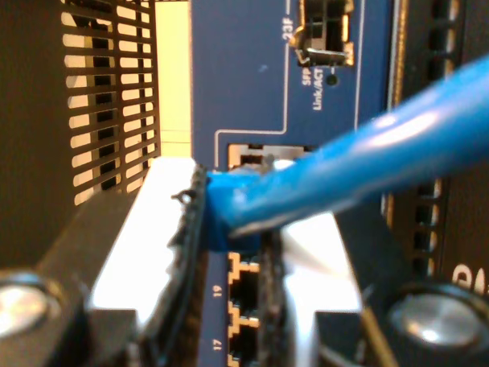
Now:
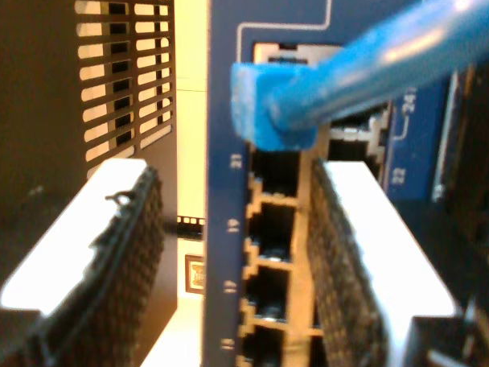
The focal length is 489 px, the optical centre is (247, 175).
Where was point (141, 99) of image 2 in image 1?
[126, 146]
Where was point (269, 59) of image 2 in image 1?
[241, 158]
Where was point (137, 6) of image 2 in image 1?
[122, 60]
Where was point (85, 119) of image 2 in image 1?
[75, 169]
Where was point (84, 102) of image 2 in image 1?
[74, 154]
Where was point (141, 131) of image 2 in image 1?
[128, 176]
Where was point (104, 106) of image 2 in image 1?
[92, 156]
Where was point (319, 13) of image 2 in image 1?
[278, 122]
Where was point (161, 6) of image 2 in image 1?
[144, 58]
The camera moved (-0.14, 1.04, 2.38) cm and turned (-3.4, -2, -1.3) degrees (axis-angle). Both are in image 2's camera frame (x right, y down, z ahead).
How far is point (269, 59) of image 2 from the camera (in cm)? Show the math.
In image 1: (241, 158)
Lens distortion: small
Corrected for the turn = (241, 158) rotated by (3.4, 2, 1.3) degrees = (259, 129)
Disparity in y = 129 - 59 = 70 px
Pixels from centre = 129 - 175 = -46 px
Depth = (focal length * move down - pixels from centre * move ahead) / disparity = (489 * 1.04 - (-46) * 2.38) / 70 = (508.56 - (-109.48)) / 70 = 618.04 / 70 = 8.8 cm
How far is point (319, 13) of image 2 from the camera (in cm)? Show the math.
In image 1: (278, 122)
Lens distortion: small
Corrected for the turn = (278, 122) rotated by (3.4, 2, 1.3) degrees = (297, 93)
Disparity in y = 93 - 13 = 80 px
Pixels from centre = 93 - 175 = -82 px
Depth = (focal length * move down - pixels from centre * move ahead) / disparity = (489 * 1.04 - (-82) * 2.38) / 80 = (508.56 - (-195.16)) / 80 = 703.72 / 80 = 8.8 cm
